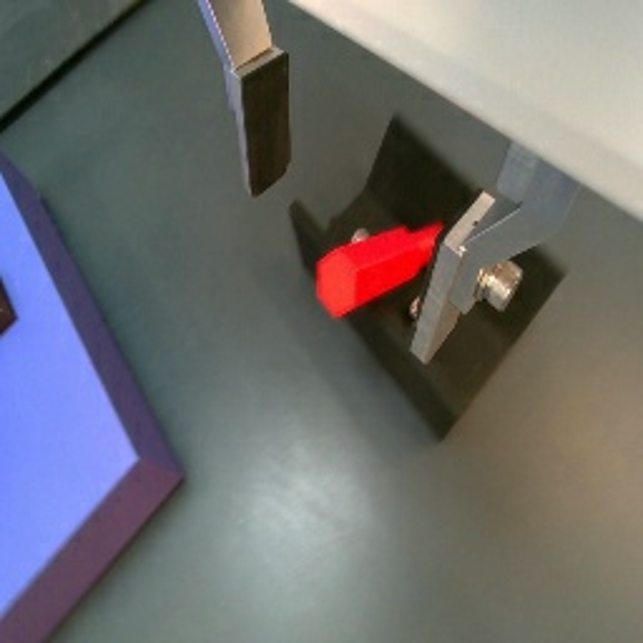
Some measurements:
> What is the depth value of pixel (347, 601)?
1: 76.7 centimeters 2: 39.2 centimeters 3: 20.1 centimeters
3
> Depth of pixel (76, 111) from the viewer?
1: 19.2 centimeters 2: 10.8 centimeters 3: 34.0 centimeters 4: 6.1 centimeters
3
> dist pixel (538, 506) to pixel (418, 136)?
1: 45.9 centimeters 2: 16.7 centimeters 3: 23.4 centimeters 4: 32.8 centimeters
2
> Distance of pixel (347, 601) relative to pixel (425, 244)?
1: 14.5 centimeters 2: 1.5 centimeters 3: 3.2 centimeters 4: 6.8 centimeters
1
